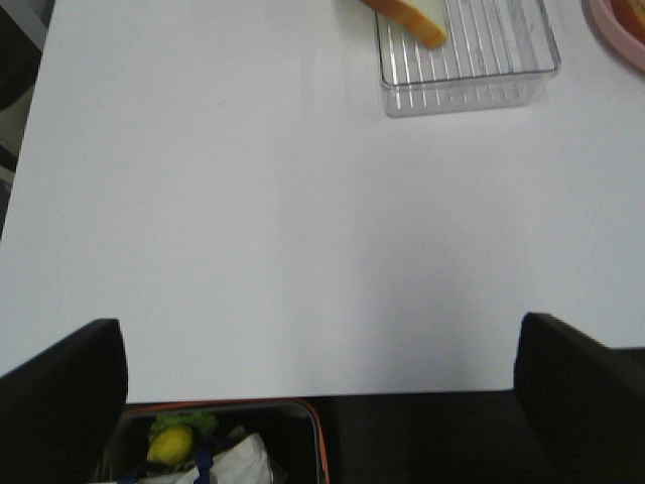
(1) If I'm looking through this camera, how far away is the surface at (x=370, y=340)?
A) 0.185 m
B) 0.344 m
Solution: B
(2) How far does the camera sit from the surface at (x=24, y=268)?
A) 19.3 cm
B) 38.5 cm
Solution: B
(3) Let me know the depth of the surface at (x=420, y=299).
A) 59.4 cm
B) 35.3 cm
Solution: B
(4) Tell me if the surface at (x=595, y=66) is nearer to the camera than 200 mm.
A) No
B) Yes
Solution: A
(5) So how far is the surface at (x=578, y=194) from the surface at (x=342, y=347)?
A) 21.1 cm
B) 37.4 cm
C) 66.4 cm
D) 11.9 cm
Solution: A
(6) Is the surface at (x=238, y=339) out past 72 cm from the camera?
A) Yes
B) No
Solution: B
